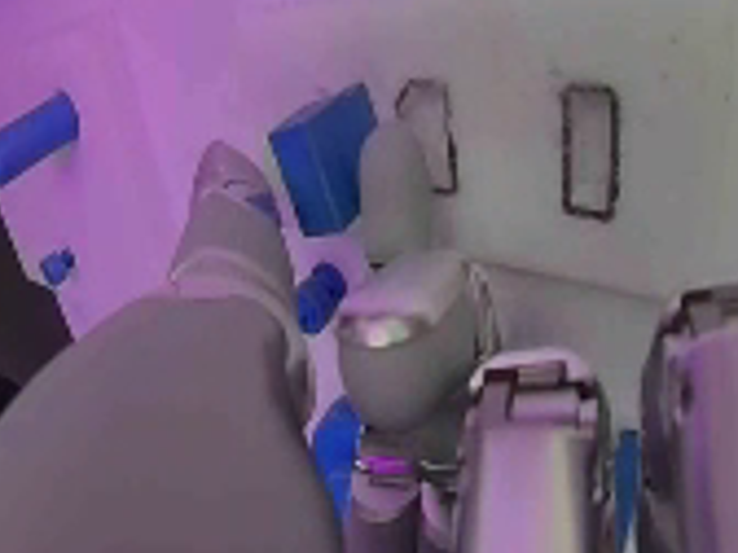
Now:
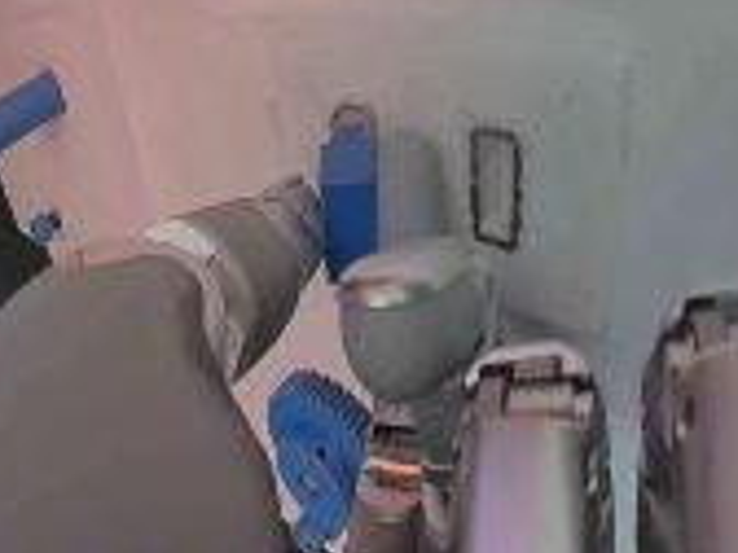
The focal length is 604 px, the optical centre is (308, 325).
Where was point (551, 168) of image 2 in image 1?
[652, 123]
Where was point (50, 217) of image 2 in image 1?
[63, 256]
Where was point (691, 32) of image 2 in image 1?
out of view
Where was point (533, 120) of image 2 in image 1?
[633, 70]
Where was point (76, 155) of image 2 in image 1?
[92, 182]
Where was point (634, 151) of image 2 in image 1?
[735, 97]
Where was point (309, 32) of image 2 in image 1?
[369, 8]
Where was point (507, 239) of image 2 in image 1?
[602, 207]
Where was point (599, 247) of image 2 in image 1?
[701, 206]
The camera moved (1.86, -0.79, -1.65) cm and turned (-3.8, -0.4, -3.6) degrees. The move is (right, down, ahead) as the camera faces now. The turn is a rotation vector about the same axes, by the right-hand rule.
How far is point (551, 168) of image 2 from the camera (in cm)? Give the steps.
Match in image 1: (652, 123)
Lens distortion: too large to triangulate
Estimated depth ~ 11.8 cm
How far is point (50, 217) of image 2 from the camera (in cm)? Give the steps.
Match in image 1: (63, 256)
Lens distortion: too large to triangulate
Estimated depth ~ 29.4 cm
